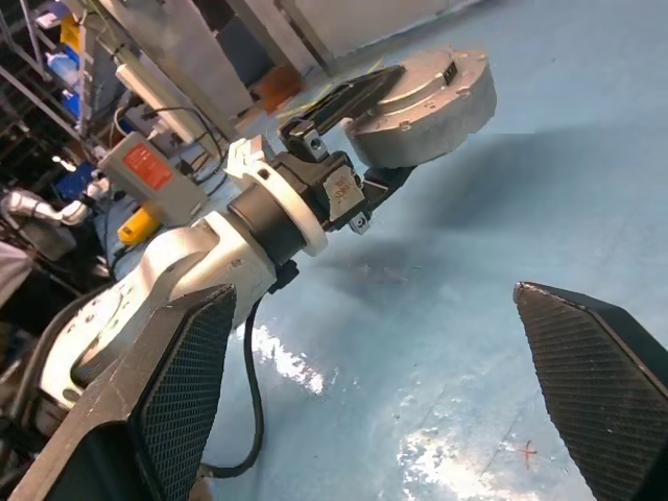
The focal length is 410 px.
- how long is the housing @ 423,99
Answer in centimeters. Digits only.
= 8.3
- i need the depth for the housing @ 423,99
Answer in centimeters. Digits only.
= 22.2
